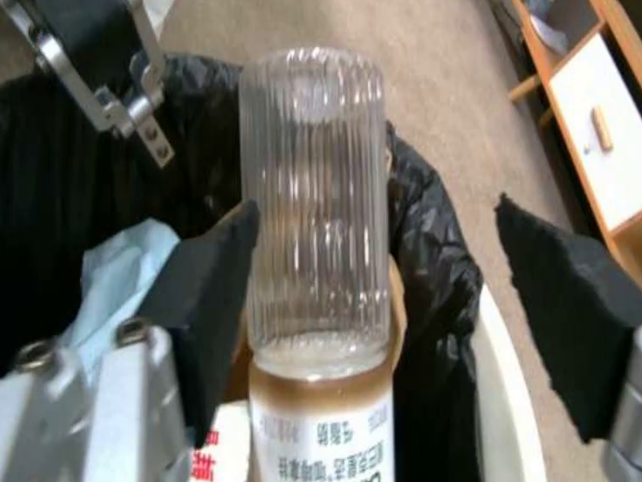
### For this image, determine the depth of the point at (555, 129). I need it in cm.
Approximately 165.5 centimetres.

### Depth reading at the point at (434, 298) (cm)?
It's about 21.8 centimetres away.

### i need the depth for the point at (141, 176)
I need it in cm.
Depth: 22.3 centimetres.

### What's the depth of the point at (564, 154) in this frame (cm)?
159.8 centimetres from the camera.

### Which one's further back, the point at (352, 160) or the point at (572, 107)?
The point at (572, 107) sits farther back.

### Could you tell me how far apart the point at (603, 215) and the point at (352, 160) really are (cm)?
roughly 134.1 centimetres

### How far off is the point at (603, 215) from whoever took this picture (cm)?
Around 117.4 centimetres.

